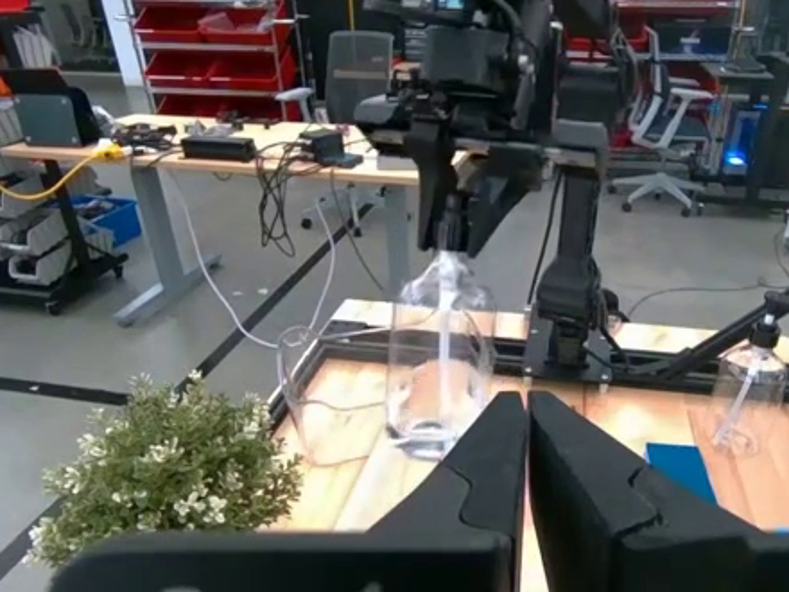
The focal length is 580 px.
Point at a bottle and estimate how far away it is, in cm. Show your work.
Pixel: (750, 384)
Edges: (734, 454), (771, 294)
Apparent size = sqrt((771 - 734)^2 + (454 - 294)^2) = 164 px
Real size: about 20.4 cm
Distance = focal length * real size / apparent size = 580 * 20.4 / 164 = 72.1 cm
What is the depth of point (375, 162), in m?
2.072
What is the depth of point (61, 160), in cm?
225.6
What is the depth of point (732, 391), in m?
0.712
